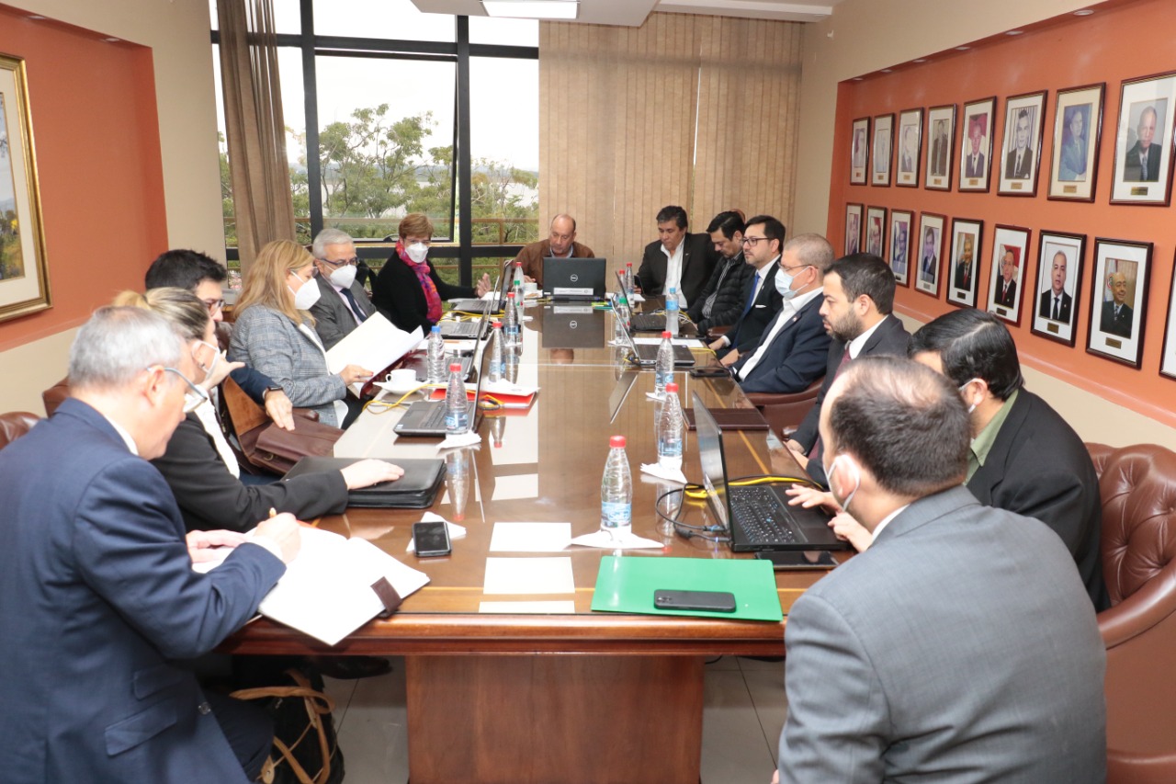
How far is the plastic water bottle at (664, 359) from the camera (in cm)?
385.0
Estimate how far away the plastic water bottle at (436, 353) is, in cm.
371.3
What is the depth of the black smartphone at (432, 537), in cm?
201.6
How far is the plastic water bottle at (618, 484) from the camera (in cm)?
214.8
